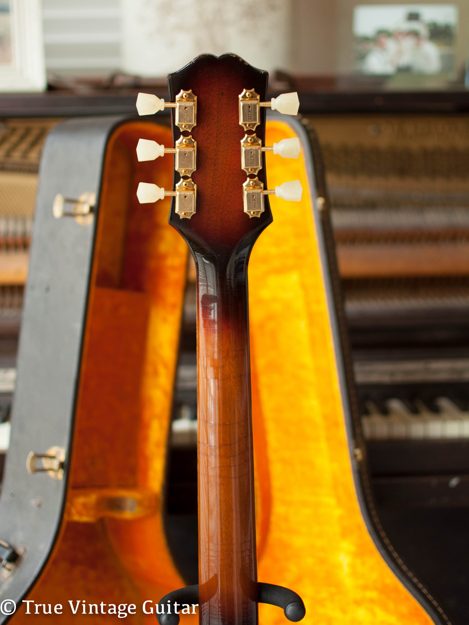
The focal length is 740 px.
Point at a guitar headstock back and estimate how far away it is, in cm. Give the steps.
Location: (219, 152)
Edges: (215, 56), (219, 251)
Apparent span = sqrt((219 - 215)^2 + (251 - 56)^2) = 195 px
Real span ≈ 17.9 cm
Depth = focal length * real span / apparent span = 740 * 17.9 / 195 = 67.9 cm
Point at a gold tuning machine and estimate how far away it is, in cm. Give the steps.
Location: (256, 104)
Edges: (239, 111), (299, 100)
Apparent span = sqrt((299 - 239)^2 + (111 - 100)^2) = 61 px
Real span ≈ 5.5 cm
Depth = focal length * real span / apparent span = 740 * 5.5 / 61 = 66.7 cm
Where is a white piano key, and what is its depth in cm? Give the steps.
Location: (398, 418)
Edges: (395, 399), (401, 438)
Apparent span = sqrt((401 - 395)^2 + (438 - 399)^2) = 39 px
Real span ≈ 5.7 cm
Depth = focal length * real span / apparent span = 740 * 5.7 / 39 = 108.2 cm
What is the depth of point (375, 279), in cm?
126.6
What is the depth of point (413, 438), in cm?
106.3
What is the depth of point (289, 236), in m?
0.991
